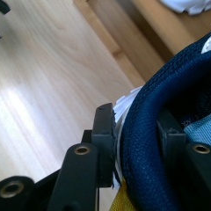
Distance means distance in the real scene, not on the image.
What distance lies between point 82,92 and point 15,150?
15.9 centimetres

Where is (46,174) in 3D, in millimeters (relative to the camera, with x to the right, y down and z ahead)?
(-104, 122, 342)

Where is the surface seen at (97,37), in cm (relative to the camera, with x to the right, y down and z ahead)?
(-1.6, -13.7, 38.6)

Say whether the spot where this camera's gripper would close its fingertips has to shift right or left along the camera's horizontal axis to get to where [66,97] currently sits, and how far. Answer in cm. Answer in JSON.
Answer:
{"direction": "left", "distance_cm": 8.7}

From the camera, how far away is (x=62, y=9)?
0.398m

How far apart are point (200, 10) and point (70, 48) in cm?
26.3

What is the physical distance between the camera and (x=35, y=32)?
15.36 inches

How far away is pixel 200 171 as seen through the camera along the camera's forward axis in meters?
0.056

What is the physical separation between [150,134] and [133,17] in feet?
1.205

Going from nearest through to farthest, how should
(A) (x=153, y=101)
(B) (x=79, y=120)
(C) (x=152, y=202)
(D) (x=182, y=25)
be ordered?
1. (C) (x=152, y=202)
2. (A) (x=153, y=101)
3. (D) (x=182, y=25)
4. (B) (x=79, y=120)

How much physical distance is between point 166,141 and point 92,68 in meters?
0.319

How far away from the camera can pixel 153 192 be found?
64mm

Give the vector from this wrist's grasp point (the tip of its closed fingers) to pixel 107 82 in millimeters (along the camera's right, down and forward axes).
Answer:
(-9, -51, 257)

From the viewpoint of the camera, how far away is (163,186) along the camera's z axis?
0.065 meters

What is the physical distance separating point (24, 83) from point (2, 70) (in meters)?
0.051

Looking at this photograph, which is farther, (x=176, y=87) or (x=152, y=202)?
(x=176, y=87)

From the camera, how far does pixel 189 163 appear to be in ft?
0.205

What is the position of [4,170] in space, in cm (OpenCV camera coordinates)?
(-17.8, 11.6, 34.5)

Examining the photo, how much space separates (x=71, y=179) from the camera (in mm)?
57

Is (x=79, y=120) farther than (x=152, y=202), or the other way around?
(x=79, y=120)

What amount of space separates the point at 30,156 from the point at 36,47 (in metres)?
0.212

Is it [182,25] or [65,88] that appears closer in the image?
[182,25]

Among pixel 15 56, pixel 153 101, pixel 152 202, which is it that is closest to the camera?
pixel 152 202

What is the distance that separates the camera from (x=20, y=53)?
38.3cm

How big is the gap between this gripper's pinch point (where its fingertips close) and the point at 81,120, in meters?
0.253

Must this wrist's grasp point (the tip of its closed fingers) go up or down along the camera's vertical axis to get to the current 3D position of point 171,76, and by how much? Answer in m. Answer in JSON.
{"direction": "up", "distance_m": 0.019}

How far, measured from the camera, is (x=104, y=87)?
1.206 feet
